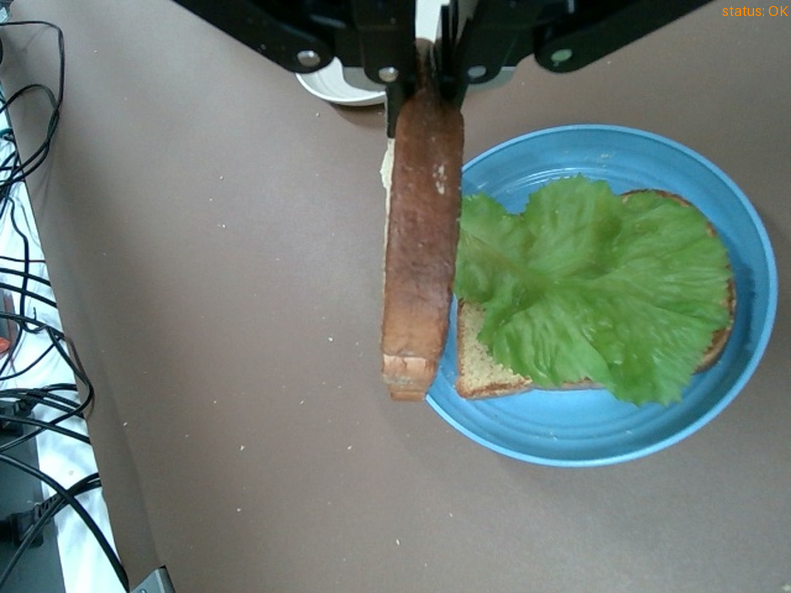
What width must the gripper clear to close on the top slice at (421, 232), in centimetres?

1.7 cm

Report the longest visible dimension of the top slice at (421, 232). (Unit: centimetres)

9.9 cm

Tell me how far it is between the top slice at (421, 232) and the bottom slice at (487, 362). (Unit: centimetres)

17.3 cm

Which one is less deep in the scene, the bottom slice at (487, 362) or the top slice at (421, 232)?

the top slice

